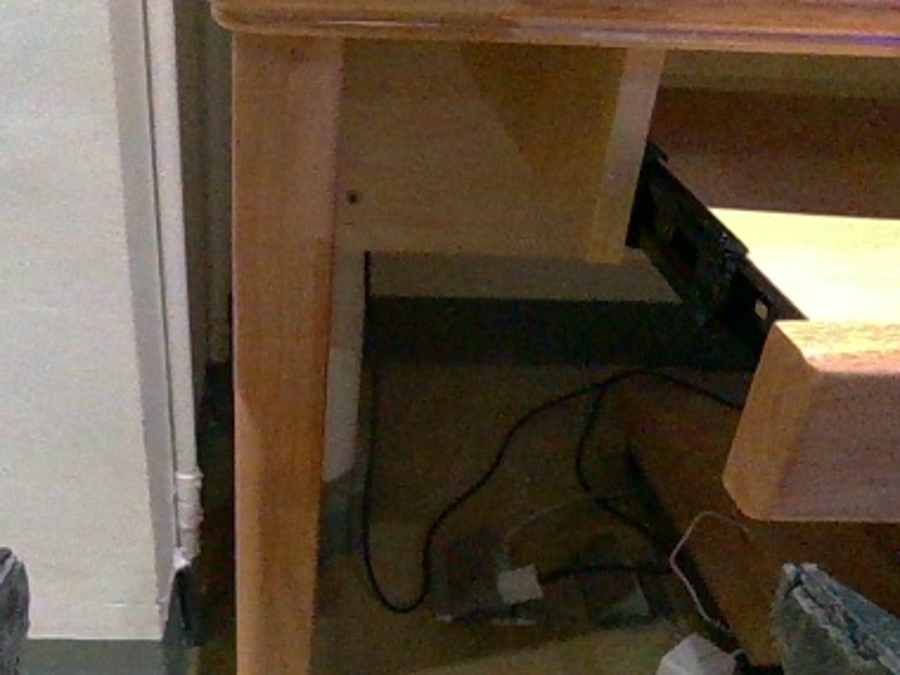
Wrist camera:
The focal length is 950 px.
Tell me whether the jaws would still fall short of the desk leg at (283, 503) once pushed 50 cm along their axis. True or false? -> False.
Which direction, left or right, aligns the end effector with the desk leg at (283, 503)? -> Left.
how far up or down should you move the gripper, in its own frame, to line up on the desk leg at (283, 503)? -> 18.9 cm down.
